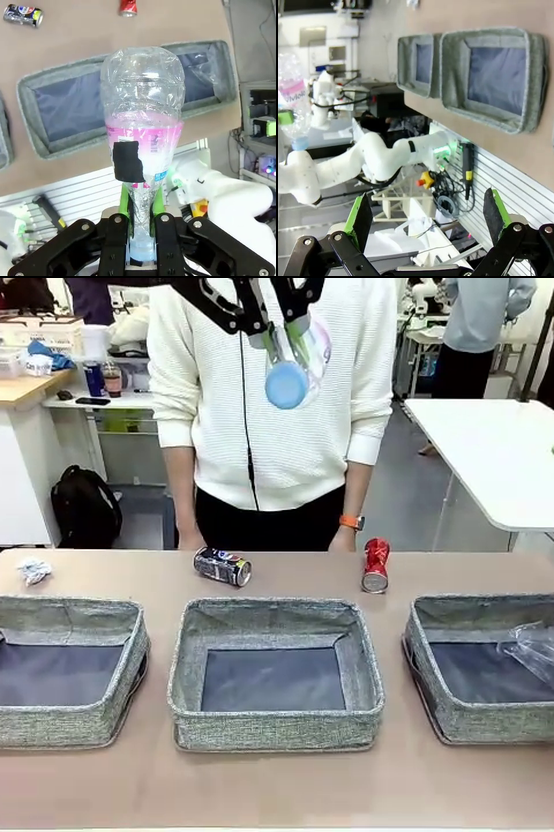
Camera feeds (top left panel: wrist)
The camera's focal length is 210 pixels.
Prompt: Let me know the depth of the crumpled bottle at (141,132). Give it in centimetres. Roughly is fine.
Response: 11

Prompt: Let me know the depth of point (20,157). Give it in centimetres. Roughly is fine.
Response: 54

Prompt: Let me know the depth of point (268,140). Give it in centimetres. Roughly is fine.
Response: 178

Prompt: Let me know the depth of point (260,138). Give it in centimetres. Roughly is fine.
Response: 180

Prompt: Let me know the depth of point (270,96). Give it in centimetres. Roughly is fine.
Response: 169

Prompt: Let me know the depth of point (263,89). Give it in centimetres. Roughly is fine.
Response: 163

